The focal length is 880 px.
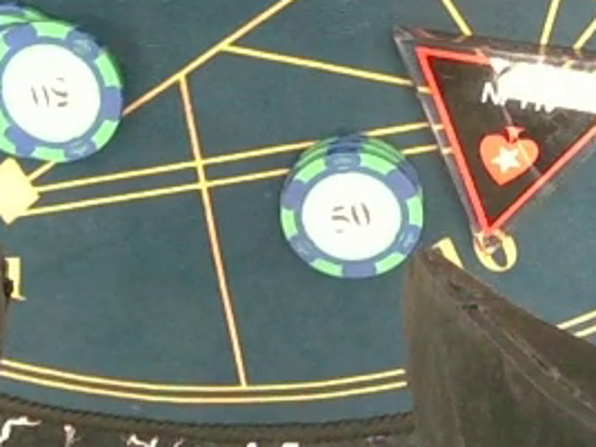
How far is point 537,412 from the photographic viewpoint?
3.64 inches

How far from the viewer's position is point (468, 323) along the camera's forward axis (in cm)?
11.4

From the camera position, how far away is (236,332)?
28.6 cm

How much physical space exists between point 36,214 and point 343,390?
0.376 ft

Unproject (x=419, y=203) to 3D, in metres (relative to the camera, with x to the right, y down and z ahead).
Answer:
(0.033, -0.006, 0.249)

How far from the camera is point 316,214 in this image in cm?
25.2

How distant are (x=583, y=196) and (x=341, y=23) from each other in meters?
0.084

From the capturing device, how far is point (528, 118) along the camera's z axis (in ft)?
0.774

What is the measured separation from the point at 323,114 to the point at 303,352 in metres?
0.082

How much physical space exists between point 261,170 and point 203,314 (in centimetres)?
5.6

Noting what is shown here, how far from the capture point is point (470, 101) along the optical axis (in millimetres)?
236

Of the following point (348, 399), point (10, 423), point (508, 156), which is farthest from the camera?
point (10, 423)

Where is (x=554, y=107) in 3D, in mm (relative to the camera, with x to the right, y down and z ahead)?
(67, -31, 234)

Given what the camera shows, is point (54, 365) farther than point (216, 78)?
Yes

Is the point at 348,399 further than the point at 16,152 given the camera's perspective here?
Yes

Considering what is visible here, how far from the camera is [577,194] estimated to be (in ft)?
0.830

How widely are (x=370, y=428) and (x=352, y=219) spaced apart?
0.083 m

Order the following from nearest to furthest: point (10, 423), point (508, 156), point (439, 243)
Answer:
point (508, 156), point (439, 243), point (10, 423)

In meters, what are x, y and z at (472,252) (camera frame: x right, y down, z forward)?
(0.051, 0.008, 0.265)

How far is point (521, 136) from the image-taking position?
0.239 metres

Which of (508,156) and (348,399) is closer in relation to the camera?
(508,156)

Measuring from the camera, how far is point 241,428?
30.4 centimetres

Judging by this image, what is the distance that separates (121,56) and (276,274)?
8.3 centimetres
